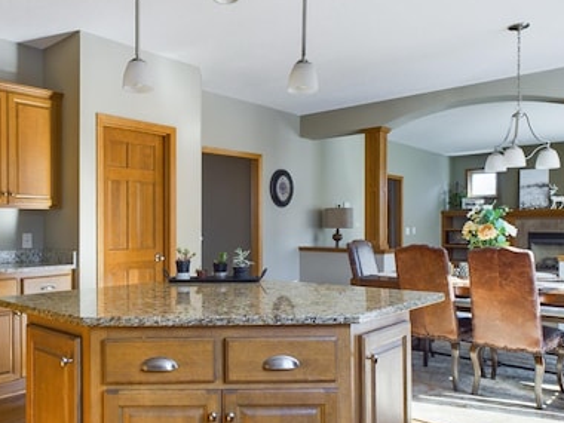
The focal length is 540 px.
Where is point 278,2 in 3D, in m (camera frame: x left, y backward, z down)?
(0.03, -3.57, -1.38)

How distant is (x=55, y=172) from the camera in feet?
13.2

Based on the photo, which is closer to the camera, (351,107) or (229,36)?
(229,36)

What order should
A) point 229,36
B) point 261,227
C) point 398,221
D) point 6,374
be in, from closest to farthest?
point 6,374 → point 229,36 → point 261,227 → point 398,221

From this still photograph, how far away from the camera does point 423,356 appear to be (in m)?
4.84

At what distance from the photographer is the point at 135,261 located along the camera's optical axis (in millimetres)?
4385

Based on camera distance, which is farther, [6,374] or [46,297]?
[6,374]

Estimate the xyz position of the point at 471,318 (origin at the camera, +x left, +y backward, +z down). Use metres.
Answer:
(-1.42, -4.34, 0.81)

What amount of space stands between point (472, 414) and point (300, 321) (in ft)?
7.78

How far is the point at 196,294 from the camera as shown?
2.20 m

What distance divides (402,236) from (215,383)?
27.2ft

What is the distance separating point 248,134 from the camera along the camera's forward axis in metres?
6.36

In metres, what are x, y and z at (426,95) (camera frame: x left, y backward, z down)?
(-1.56, -6.15, -1.27)

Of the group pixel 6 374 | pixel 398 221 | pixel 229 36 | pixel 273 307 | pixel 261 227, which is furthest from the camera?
pixel 398 221

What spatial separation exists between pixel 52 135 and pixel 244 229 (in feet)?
10.8

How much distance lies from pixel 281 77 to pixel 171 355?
417 cm

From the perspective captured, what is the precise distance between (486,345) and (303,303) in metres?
2.44

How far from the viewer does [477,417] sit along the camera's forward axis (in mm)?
3534

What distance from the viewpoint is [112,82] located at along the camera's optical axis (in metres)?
4.13

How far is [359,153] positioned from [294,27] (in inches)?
182

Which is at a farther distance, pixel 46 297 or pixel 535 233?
pixel 535 233

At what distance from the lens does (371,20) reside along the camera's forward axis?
13.0 feet

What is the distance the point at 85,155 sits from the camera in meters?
3.93
